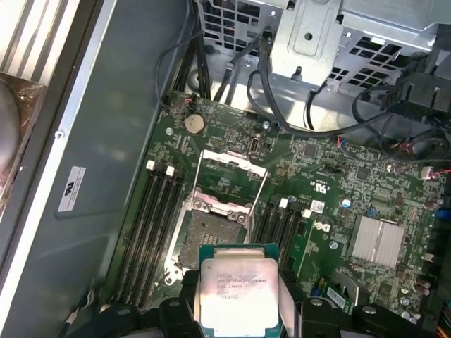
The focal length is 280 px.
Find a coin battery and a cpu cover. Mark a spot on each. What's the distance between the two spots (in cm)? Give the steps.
Coin battery: pixel (194, 124), depth ≈ 28.7 cm
Cpu cover: pixel (236, 160), depth ≈ 24.1 cm
Offset in the image plane ≈ 5.7 cm
Depth offset = 28.7 - 24.1 = 4.6 cm
Straight-line distance = sqrt(offset in the image plane^2 + depth offset^2) = sqrt(5.7^2 + 4.6^2) = 7.3 cm
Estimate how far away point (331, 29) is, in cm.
21.4
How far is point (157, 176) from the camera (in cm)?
28.3
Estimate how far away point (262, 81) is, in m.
0.231
